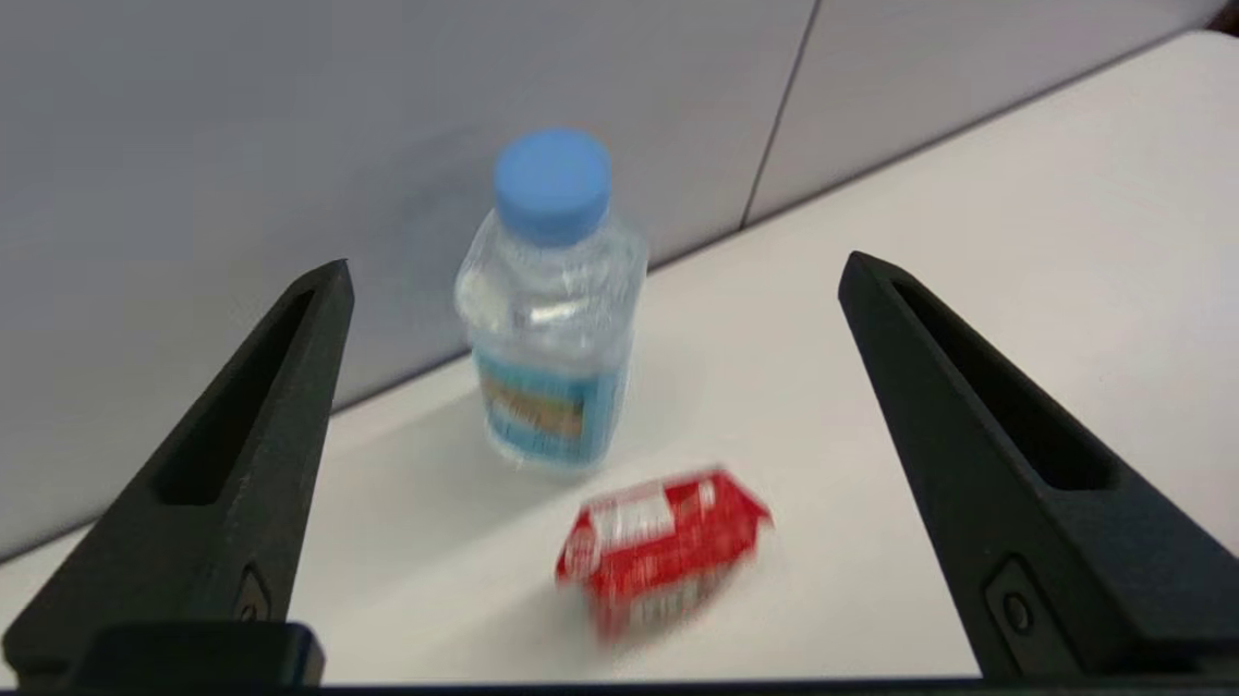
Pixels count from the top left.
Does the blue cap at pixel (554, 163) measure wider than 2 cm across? Yes
